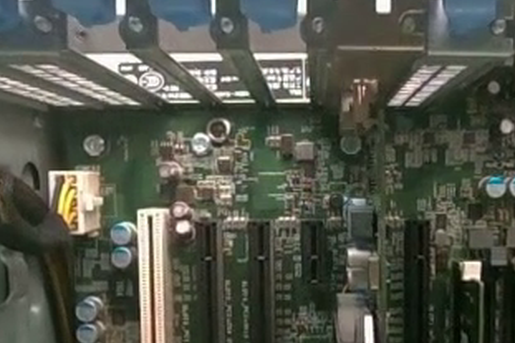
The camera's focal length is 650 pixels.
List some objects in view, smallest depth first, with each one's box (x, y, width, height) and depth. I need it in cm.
1. blue capacitor: [109, 222, 28, 25]; 25.0 cm
2. blue capacitor: [109, 247, 27, 23]; 25.1 cm

